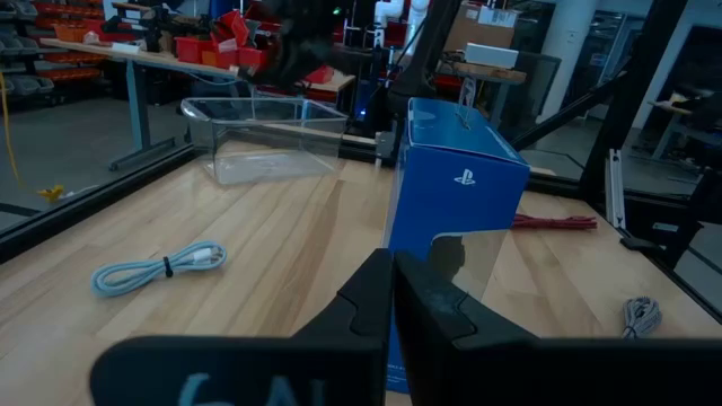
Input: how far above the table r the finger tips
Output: 17.4 cm
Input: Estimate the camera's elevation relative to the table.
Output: 23.7 cm
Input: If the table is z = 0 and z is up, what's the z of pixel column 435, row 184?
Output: 16.7 cm
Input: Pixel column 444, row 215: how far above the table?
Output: 15.0 cm
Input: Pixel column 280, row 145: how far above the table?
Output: 5.6 cm
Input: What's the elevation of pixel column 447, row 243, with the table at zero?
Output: 13.1 cm
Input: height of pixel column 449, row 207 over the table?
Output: 15.6 cm
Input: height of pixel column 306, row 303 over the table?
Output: 0.0 cm
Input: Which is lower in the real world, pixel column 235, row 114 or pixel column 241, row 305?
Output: Pixel column 241, row 305
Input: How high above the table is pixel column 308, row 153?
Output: 3.9 cm
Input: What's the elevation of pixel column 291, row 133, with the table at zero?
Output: 7.3 cm
